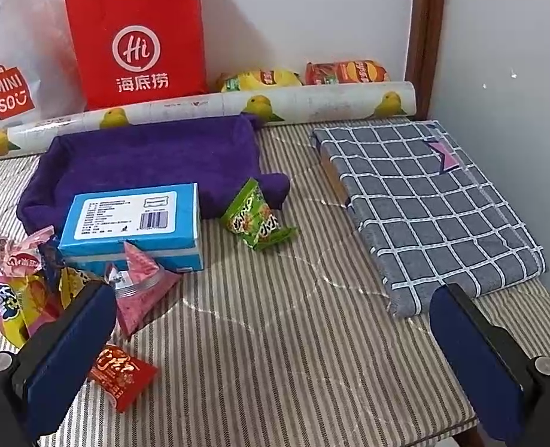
the spot at pixel (198, 359) camera distance: 12.8 inches
the spot at pixel (516, 336) depth (from camera): 12.9 inches
camera depth of the spot at pixel (480, 160): 25.2 inches
